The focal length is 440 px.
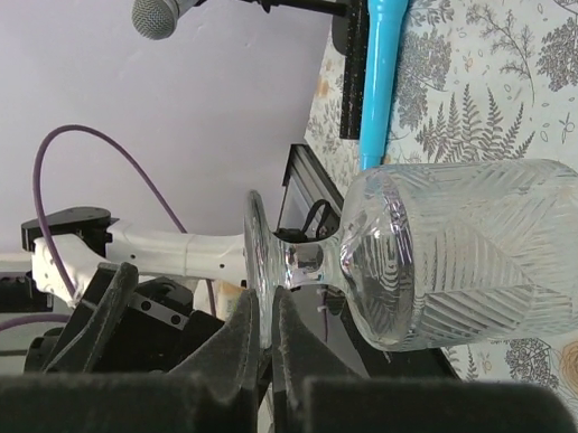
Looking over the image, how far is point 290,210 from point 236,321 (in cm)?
79.3

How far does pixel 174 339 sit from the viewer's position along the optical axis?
25.8 centimetres

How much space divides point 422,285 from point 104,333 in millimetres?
143

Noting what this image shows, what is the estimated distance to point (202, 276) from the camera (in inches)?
22.76

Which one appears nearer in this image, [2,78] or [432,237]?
[432,237]

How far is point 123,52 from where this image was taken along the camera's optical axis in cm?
70.5

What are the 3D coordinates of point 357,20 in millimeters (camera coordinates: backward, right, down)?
(-553, 84, -239)

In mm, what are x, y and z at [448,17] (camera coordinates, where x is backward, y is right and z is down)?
(-450, 158, -197)

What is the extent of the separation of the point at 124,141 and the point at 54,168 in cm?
13.8

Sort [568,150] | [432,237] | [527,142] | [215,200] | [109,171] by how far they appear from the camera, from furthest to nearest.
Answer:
[215,200] → [109,171] → [527,142] → [568,150] → [432,237]

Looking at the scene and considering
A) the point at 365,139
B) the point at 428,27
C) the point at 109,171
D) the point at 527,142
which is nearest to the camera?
the point at 527,142

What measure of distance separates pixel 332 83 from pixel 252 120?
0.176 m

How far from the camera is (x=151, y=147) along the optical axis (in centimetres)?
80.4

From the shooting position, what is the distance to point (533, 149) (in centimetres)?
34.7

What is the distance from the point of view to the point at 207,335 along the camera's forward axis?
0.853 feet

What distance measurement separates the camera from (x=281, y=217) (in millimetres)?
956

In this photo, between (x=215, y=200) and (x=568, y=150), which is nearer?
(x=568, y=150)

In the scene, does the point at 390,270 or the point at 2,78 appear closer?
the point at 390,270

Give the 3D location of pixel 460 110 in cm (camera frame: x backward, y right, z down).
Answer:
(-42.7, 16.2, -10.0)

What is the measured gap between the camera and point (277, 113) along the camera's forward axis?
829 mm

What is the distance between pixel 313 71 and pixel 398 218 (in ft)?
2.345

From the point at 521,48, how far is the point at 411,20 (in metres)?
0.178

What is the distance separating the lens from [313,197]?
776 millimetres
